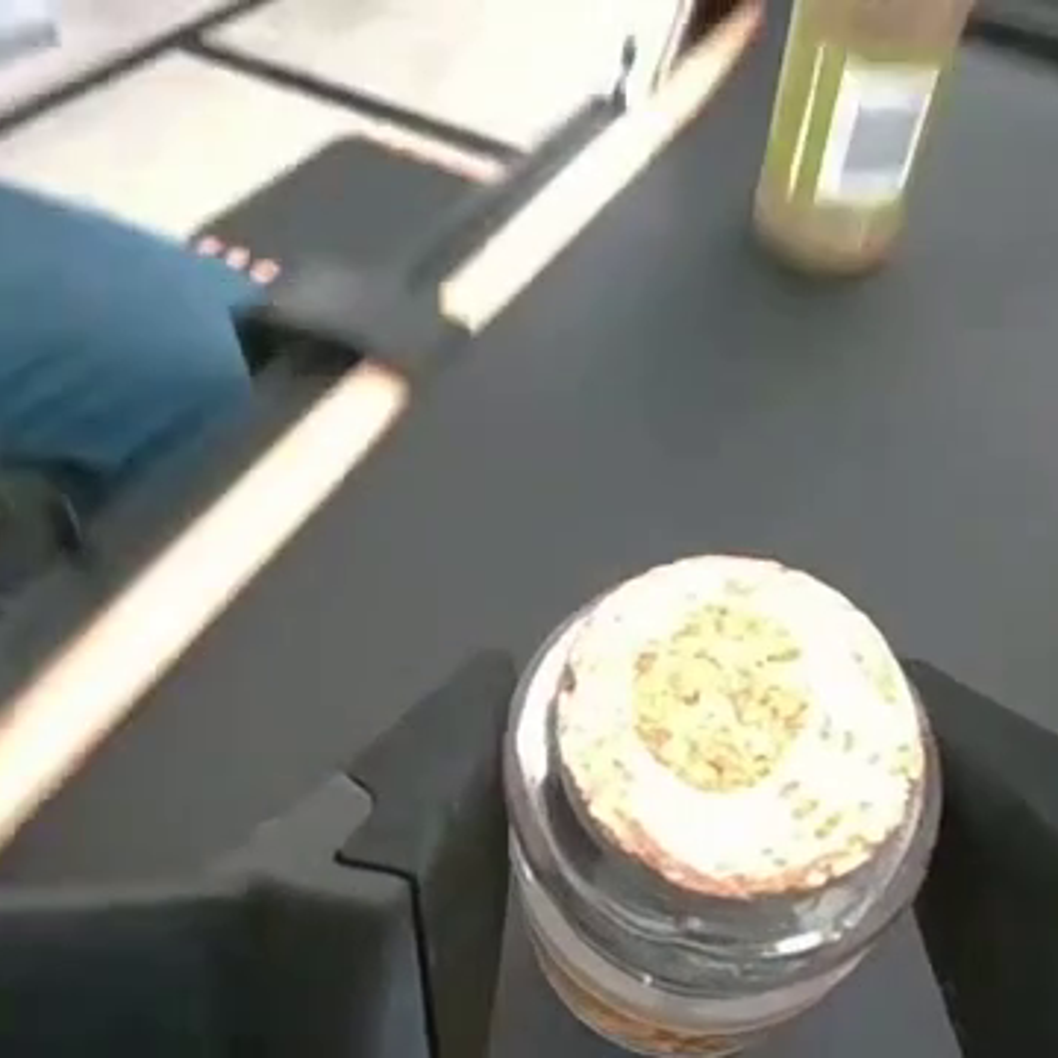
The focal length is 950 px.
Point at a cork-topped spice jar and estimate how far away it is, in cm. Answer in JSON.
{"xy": [721, 762], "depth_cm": 7.4}
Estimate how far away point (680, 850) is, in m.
0.07
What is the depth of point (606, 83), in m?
0.34
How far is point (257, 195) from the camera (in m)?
1.71
